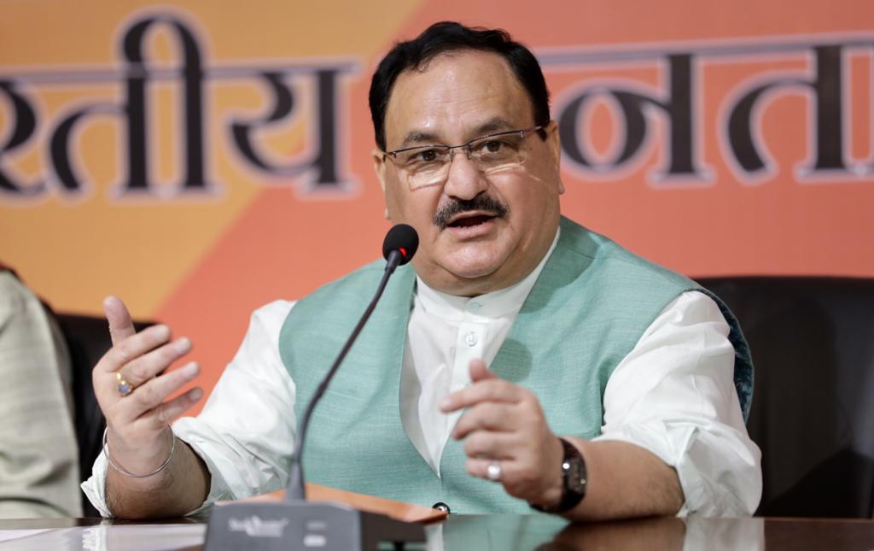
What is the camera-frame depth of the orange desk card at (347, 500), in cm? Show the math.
Edges: (218, 502), (430, 522)
Physical span across the line of sight ≈ 17.3 cm
Apparent span = √((430 − 218)² + (522 − 502)²) = 213 px
Focal length ≈ 3620 px
Distance from the camera = focal length × physical span ÷ apparent span = 3620 × 17.3 ÷ 213 = 294.0 cm
